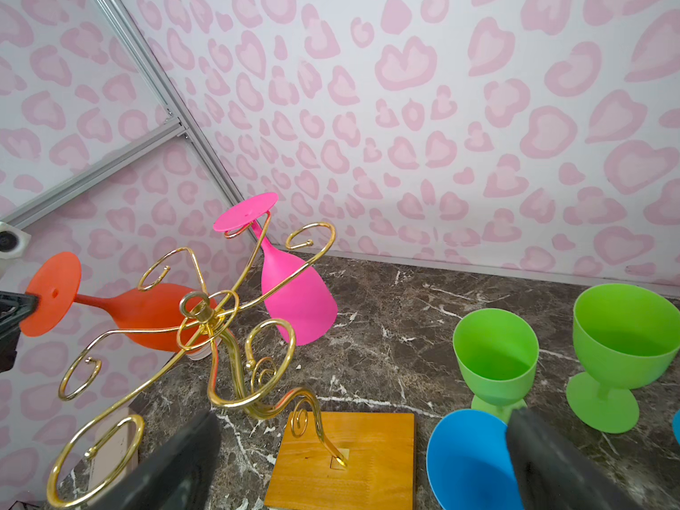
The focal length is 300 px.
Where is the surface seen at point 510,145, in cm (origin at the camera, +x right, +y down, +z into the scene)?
(26.4, -15.8, 44.5)

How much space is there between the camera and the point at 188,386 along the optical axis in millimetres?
677

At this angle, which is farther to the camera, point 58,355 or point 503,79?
point 58,355

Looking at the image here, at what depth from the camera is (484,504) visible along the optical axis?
0.288m

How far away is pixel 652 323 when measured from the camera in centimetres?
28.2

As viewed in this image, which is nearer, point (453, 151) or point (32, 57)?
point (453, 151)

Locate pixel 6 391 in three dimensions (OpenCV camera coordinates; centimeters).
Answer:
(-63.2, 24.4, 61.8)

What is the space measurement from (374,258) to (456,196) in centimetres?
26.0

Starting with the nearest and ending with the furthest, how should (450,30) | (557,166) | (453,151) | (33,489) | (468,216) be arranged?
(450,30)
(557,166)
(453,151)
(468,216)
(33,489)

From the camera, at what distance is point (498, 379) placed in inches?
14.29

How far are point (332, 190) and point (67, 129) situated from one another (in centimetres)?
54.5

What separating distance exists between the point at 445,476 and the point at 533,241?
0.415m

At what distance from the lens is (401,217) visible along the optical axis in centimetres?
65.4

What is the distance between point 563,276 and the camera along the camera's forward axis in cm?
51.6

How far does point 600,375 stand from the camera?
29.1cm

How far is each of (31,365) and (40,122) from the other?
446 mm

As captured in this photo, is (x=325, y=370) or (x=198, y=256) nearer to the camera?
(x=325, y=370)

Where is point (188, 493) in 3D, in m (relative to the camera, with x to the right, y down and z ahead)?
(-0.040, 0.060, 0.083)

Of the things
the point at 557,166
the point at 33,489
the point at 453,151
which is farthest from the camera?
the point at 33,489

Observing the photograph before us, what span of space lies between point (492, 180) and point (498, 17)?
21.5 centimetres

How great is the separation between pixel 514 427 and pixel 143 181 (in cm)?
87.8

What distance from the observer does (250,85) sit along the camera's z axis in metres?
0.641

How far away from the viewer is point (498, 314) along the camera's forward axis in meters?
0.330
